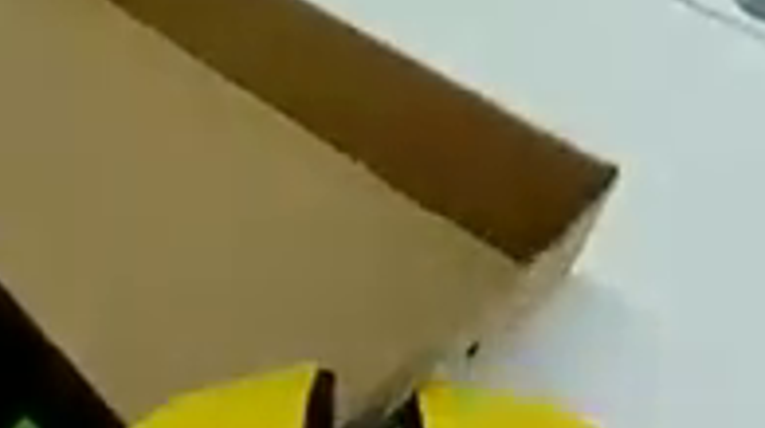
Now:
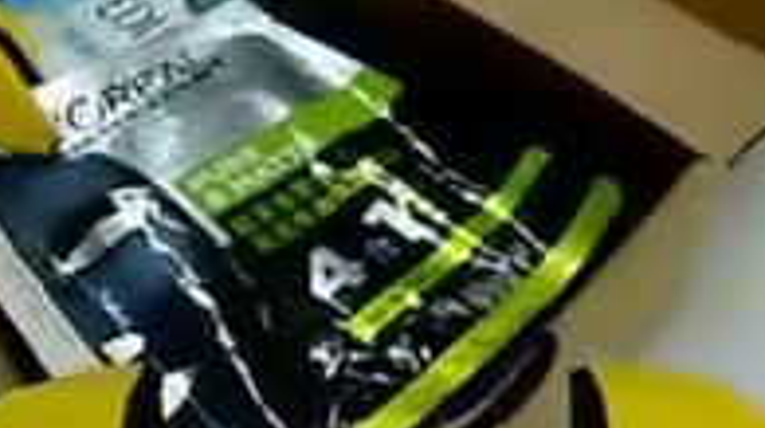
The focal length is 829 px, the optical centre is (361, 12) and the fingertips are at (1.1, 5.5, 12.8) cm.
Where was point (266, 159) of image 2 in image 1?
out of view
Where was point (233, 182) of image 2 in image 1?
out of view
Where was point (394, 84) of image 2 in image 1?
out of view
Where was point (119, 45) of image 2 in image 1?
out of view
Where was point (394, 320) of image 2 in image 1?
out of view
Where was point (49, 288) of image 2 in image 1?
out of view
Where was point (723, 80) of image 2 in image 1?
[407, 268]
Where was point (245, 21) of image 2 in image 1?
out of view
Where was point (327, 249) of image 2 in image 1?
out of view
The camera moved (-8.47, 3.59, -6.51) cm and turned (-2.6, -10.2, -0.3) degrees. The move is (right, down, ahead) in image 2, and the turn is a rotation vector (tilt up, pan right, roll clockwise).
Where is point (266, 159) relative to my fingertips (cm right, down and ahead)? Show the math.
In image 1: out of view, so can't triangulate
Depth by eye ≈ 22.5 cm
Right of the camera = (x - centre x) × depth / focal length = (266 - 361) × 22.5 / 829 = -2.6 cm
Down from the camera = (y - centre y) × depth / focal length = (159 - 12) × 22.5 / 829 = 4.0 cm
Offset = (right, down, depth) - fingertips = (-2.6, 4.0, 22.5) - (1.1, 5.5, 12.8) = (-3.7, -1.5, 9.7) cm
Between the fingers? no
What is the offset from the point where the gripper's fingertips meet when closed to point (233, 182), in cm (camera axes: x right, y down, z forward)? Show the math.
In image 1: out of view, so can't triangulate
Depth by eye ≈ 21.6 cm
Right of the camera = (x - centre x) × depth / focal length = (233 - 361) × 21.6 / 829 = -3.3 cm
Down from the camera = (y - centre y) × depth / focal length = (182 - 12) × 21.6 / 829 = 4.4 cm
Offset = (right, down, depth) - fingertips = (-3.3, 4.4, 21.6) - (1.1, 5.5, 12.8) = (-4.4, -1.1, 8.8) cm
Between the fingers? no
